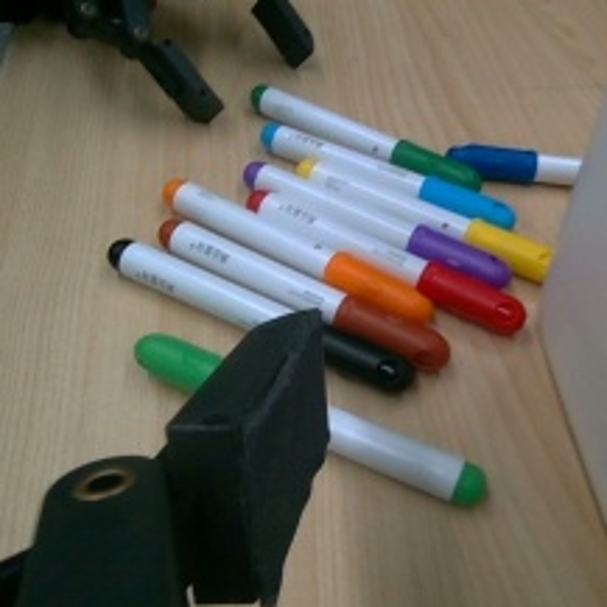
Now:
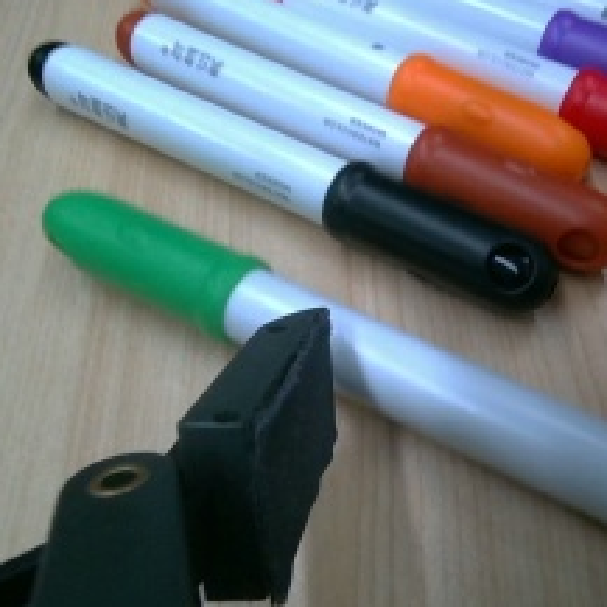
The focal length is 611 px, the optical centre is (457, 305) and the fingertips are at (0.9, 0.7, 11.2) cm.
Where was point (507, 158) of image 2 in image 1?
[388, 313]
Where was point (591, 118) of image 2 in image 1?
[433, 289]
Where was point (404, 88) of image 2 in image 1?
[333, 272]
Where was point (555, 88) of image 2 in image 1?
[415, 272]
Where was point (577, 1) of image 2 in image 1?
[429, 217]
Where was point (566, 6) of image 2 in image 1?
[422, 222]
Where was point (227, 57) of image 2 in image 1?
[231, 250]
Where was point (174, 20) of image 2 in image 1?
[196, 226]
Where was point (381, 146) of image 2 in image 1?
[322, 306]
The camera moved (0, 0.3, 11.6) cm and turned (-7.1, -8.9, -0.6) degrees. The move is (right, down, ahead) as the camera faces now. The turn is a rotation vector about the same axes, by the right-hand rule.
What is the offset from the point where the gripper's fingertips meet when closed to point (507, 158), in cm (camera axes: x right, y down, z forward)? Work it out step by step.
Same point in image 1: (388, 313)
Lens distortion: small
Without the rotation = (388, 313) rotated by (7.1, 8.9, 0.6) degrees = (484, 237)
Disparity in y = 237 - 158 = 79 px
Pixels from centre = 237 - 305 = -68 px
Depth = (focal length · move down - pixels from centre · move ahead) / disparity = (611 · 0.3 - (-68) · 11.6) / 79 = (183.3 - (-788.8)) / 79 = 972.1 / 79 = 12.3 cm
Right of the camera = (x - centre x) · depth / focal length = (507 - 457) · 12.3 / 611 = 1.0 cm
Down from the camera = (y - centre y) · depth / focal length = (158 - 305) · 12.3 / 611 = -3.0 cm
Offset = (right, down, depth) - fingertips = (1.0, -3.0, 12.3) - (0.9, 0.7, 11.2) = (0.1, -3.7, 1.1) cm
Is that point where the fingertips would close? no
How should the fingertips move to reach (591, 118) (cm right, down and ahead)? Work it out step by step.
Same point in image 1: (433, 289)
Lens distortion: small
Without the rotation = (433, 289) rotated by (7.1, 8.9, 0.6) degrees = (529, 212)
Disparity in y = 212 - 118 = 94 px
Pixels from centre = 212 - 305 = -93 px
Depth = (focal length · move down - pixels from centre · move ahead) / disparity = (611 · 0.3 - (-93) · 11.6) / 94 = (183.3 - (-1078.8)) / 94 = 1262.1 / 94 = 13.4 cm
Right of the camera = (x - centre x) · depth / focal length = (591 - 457) · 13.4 / 611 = 2.9 cm
Down from the camera = (y - centre y) · depth / focal length = (118 - 305) · 13.4 / 611 = -4.1 cm
Offset = (right, down, depth) - fingertips = (2.9, -4.1, 13.4) - (0.9, 0.7, 11.2) = (2.0, -4.8, 2.2) cm
Is that point where the fingertips would close? no
